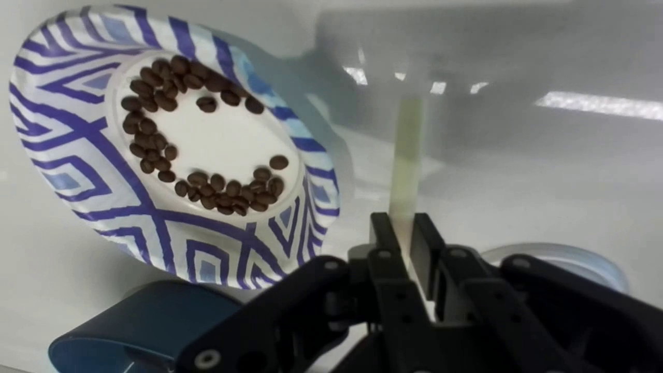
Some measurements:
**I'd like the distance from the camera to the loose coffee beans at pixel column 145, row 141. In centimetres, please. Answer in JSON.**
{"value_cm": 20.4}

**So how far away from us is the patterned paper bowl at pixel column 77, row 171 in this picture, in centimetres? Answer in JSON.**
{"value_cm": 19.4}

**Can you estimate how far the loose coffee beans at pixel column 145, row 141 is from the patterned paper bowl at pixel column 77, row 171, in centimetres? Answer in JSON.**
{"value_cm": 3.6}

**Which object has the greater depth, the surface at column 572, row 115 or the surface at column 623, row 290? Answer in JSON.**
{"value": "surface at column 623, row 290"}

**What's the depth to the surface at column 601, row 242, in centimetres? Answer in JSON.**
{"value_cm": 18.6}

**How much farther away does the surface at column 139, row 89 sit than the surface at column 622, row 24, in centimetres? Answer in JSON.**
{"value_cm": 5.6}

